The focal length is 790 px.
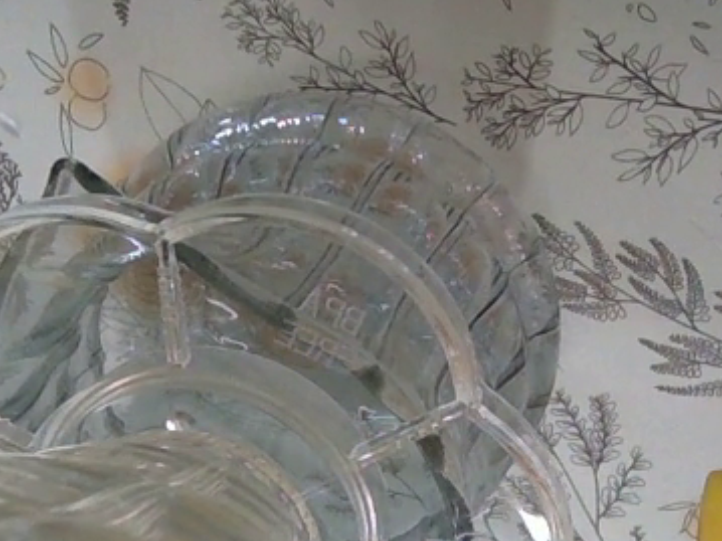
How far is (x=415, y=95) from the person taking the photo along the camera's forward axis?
18.4 centimetres

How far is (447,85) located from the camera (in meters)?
0.181

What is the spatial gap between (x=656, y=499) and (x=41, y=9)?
199mm

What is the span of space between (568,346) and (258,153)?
9.0 centimetres

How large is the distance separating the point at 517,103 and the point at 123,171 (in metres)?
0.099

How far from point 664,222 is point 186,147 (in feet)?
0.384

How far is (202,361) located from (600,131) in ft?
0.388

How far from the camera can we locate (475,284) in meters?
0.182

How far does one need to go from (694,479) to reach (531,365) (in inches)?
2.19

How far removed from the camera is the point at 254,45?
186 millimetres

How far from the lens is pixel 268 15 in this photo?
0.601 feet

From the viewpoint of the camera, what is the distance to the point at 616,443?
20.3 centimetres

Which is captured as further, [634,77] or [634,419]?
[634,419]

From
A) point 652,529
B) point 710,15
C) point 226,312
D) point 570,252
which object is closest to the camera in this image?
point 226,312

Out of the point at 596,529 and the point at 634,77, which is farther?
the point at 596,529

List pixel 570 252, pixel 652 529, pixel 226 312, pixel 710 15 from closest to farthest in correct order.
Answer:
pixel 226 312, pixel 710 15, pixel 570 252, pixel 652 529

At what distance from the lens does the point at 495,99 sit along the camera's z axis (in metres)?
0.181

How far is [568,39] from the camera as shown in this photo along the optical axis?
173 mm

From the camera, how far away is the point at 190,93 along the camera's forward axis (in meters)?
0.193

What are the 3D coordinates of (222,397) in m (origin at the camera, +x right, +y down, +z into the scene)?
(-0.016, 0.015, 0.098)

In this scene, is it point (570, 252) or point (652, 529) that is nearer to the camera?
point (570, 252)

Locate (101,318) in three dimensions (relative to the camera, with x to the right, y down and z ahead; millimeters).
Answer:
(-32, 6, 103)

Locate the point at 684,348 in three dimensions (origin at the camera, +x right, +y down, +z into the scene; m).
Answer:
(0.081, 0.020, 0.192)
